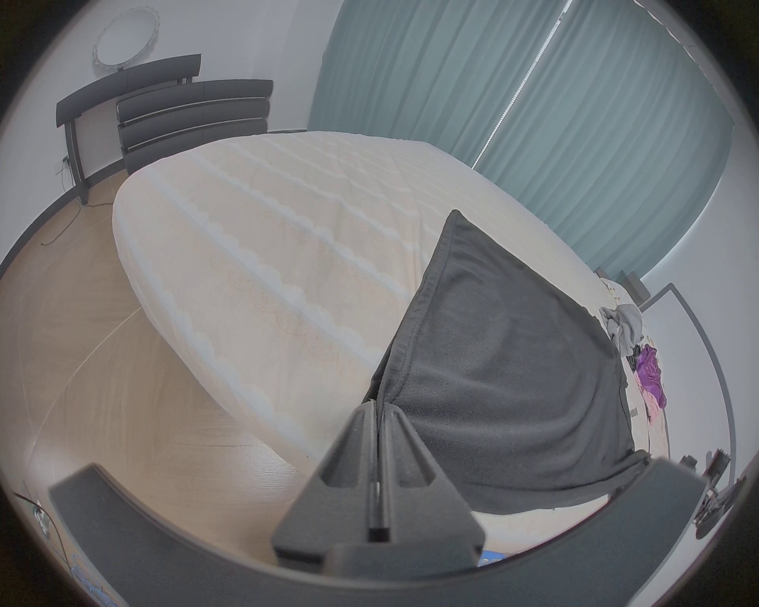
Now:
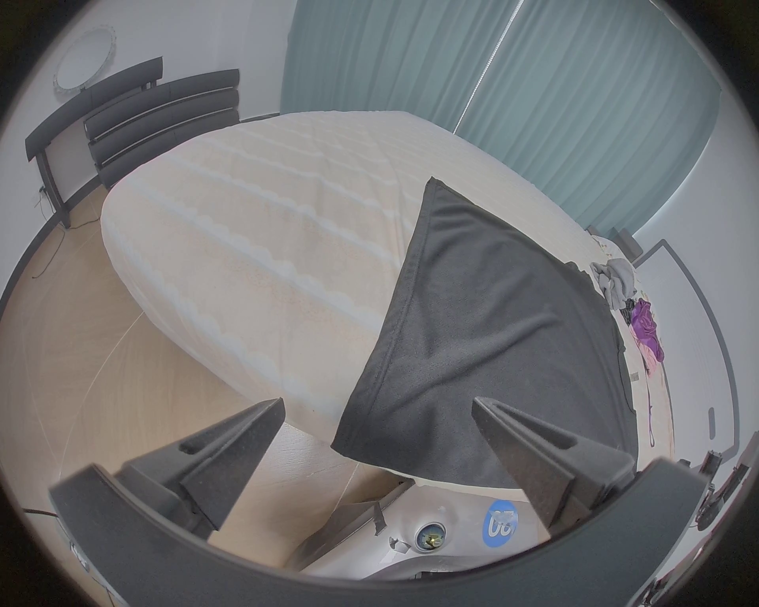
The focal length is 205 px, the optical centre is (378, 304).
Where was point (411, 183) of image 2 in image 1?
[432, 215]
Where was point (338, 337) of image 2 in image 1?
[344, 380]
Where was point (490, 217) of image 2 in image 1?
[508, 257]
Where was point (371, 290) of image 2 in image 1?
[384, 329]
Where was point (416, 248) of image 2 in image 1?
[434, 286]
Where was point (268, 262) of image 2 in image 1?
[276, 286]
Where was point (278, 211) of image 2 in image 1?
[294, 230]
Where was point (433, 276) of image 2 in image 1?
[450, 319]
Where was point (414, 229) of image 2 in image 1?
[433, 266]
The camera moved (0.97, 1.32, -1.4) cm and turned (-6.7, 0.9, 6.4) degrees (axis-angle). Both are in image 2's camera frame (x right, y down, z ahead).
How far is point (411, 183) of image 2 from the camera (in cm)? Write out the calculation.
Match in image 1: (432, 215)
Lens distortion: too large to triangulate
Estimated depth ≈ 33.2 cm
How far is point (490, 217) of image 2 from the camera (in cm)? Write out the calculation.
Match in image 1: (508, 257)
Lens distortion: too large to triangulate
Estimated depth ≈ 34.7 cm
